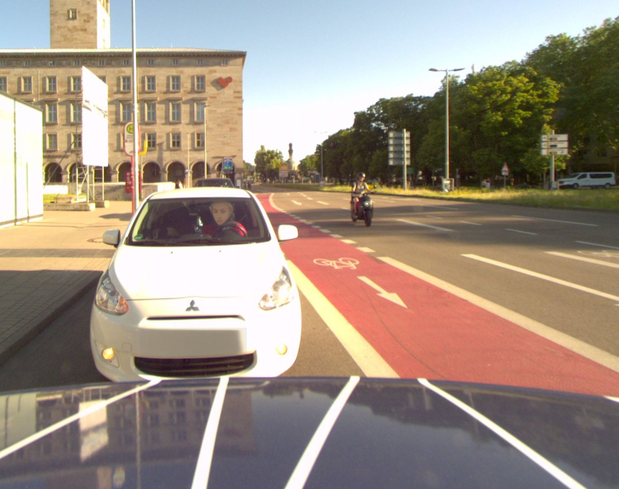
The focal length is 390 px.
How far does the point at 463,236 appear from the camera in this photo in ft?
37.4

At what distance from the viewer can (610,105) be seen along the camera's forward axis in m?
59.1

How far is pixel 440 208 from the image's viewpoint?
19457mm

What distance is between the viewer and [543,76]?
193ft

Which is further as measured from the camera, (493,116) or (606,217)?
(493,116)

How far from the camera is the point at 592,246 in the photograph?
396 inches

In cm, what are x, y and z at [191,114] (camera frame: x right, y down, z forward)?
(-1705, -1857, 5120)

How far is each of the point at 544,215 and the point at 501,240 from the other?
6586 mm

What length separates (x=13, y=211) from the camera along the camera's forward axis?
10.7 meters

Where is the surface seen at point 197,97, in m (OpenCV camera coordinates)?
(-16.04, -20.92, 50.78)

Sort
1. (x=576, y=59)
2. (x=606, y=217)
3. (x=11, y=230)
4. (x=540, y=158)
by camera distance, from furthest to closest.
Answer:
(x=576, y=59), (x=540, y=158), (x=606, y=217), (x=11, y=230)

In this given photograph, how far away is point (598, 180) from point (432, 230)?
4929 centimetres

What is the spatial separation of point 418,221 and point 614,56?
66238 millimetres

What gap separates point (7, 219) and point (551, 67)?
8020 cm

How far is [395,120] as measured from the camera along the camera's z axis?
252 ft

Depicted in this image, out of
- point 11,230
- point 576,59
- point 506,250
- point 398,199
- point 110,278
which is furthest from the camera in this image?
point 576,59

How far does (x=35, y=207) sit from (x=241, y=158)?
43427 millimetres

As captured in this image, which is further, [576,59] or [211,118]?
[576,59]

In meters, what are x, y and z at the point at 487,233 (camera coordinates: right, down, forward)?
(4.57, -0.41, 11.84)

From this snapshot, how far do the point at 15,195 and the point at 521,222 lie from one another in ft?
53.4

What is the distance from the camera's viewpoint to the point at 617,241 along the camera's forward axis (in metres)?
10.6

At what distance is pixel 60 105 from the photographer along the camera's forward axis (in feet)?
152
